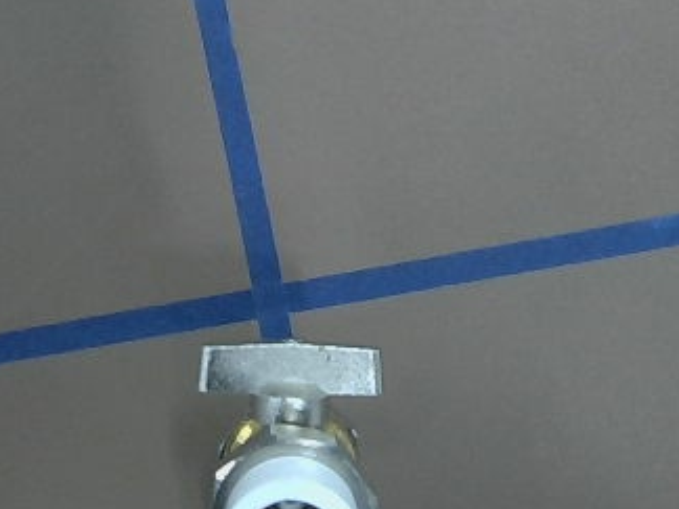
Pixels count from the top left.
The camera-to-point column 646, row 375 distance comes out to 327 mm.
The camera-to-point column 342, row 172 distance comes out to 318 mm.
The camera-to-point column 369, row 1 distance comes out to 315 mm.
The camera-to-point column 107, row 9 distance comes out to 311 mm.
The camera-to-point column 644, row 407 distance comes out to 328 mm.
